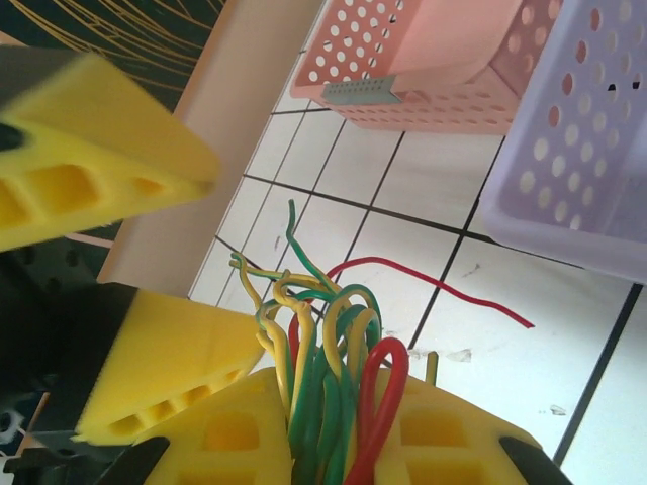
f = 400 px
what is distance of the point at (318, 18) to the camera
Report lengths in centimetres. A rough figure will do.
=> Approximately 58 cm.
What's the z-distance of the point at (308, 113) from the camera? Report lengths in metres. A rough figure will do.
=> Close to 0.50 m.
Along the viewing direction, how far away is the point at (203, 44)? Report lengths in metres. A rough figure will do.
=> Estimated at 0.60 m.
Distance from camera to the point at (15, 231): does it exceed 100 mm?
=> no
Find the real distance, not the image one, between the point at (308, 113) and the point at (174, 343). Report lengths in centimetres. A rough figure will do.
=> Estimated: 41 cm.
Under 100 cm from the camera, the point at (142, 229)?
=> yes
